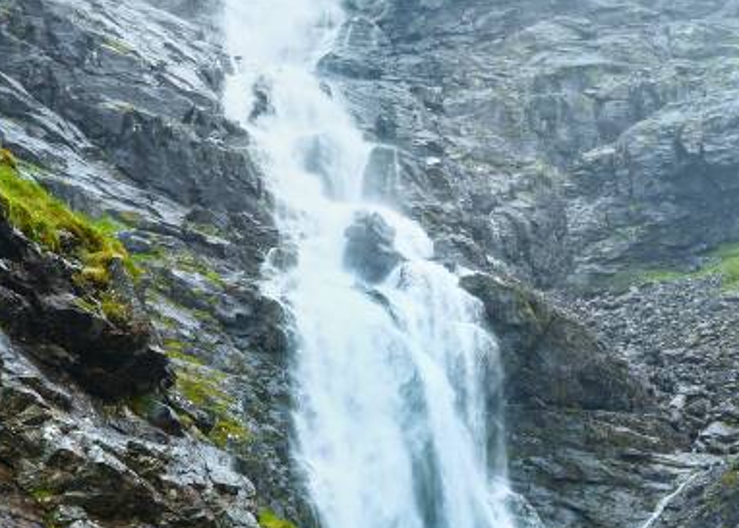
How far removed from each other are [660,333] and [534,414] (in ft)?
42.0

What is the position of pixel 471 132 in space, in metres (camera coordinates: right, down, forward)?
(6.62, -8.58, 68.78)

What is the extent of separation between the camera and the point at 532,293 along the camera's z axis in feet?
158

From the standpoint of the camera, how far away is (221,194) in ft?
155

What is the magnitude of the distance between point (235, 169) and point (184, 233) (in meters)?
6.97

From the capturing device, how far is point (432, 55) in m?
77.2

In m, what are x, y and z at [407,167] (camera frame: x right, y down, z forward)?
(2.08, -5.34, 58.28)

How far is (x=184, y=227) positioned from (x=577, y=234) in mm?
30572

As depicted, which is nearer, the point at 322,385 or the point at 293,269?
the point at 322,385

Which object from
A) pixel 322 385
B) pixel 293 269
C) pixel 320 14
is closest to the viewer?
pixel 322 385

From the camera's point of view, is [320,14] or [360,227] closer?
[360,227]

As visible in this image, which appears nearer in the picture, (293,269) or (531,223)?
(293,269)

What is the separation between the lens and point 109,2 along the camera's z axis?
5662 centimetres

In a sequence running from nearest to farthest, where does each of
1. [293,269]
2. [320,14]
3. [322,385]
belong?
[322,385]
[293,269]
[320,14]

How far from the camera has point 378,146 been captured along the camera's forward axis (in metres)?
59.0

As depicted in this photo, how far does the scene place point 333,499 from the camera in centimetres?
3468

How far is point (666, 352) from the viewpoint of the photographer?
52.3 m

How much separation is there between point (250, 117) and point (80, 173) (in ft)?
49.3

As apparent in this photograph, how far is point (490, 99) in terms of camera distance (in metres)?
71.8

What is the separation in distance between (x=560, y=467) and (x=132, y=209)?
66.7ft

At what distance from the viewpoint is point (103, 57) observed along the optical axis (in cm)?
4990

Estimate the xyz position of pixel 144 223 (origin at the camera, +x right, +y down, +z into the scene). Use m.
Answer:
(-8.87, -1.61, 41.79)

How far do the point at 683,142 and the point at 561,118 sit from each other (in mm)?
8365
